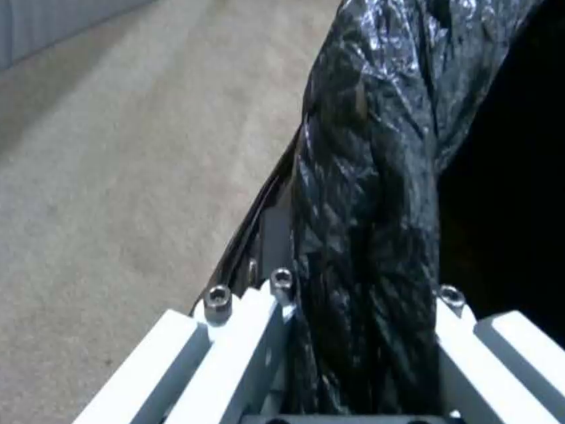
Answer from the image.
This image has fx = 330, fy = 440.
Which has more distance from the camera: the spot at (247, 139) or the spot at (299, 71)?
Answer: the spot at (299, 71)
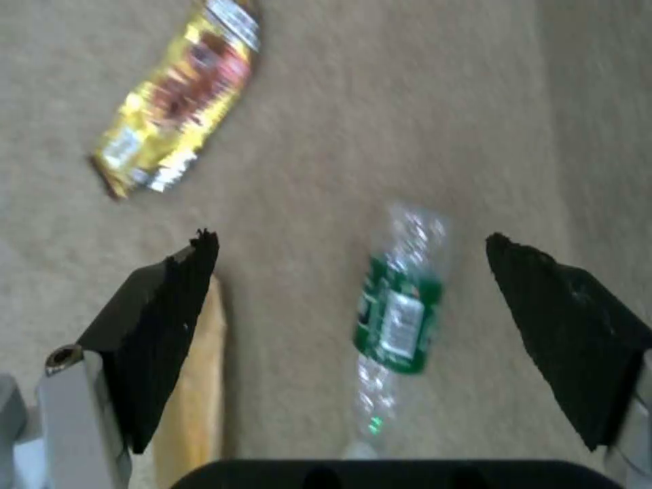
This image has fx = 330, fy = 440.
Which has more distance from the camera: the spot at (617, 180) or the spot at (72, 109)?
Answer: the spot at (72, 109)
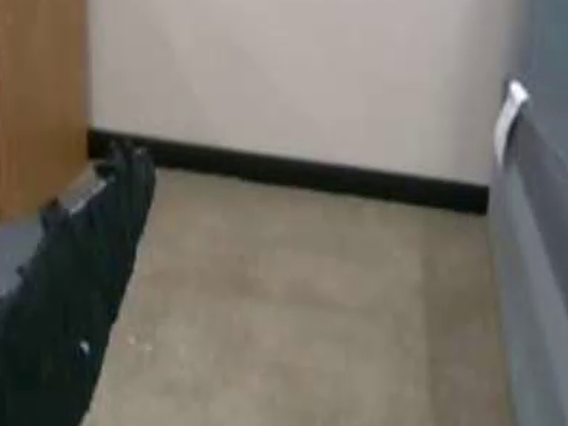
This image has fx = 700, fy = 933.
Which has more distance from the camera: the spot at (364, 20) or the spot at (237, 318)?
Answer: the spot at (364, 20)
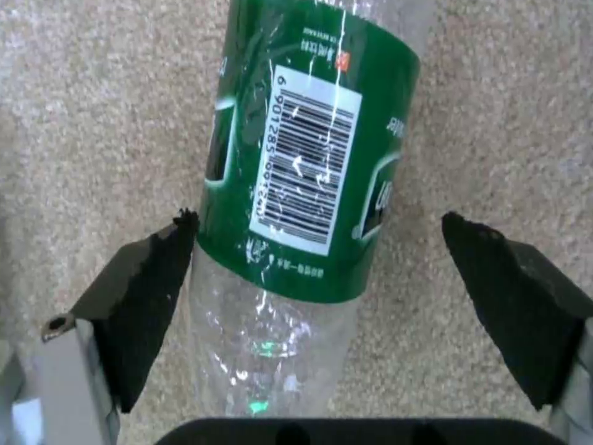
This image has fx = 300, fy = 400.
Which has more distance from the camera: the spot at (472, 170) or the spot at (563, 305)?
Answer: the spot at (472, 170)
